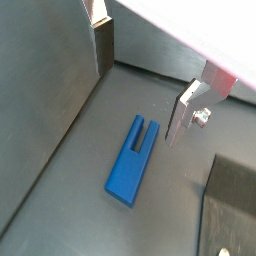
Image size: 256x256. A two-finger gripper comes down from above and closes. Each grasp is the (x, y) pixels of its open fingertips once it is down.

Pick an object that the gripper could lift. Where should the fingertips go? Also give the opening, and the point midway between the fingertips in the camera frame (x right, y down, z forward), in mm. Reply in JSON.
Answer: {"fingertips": [[115, 147], [155, 169]], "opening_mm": 61, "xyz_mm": [13, 31, 222]}

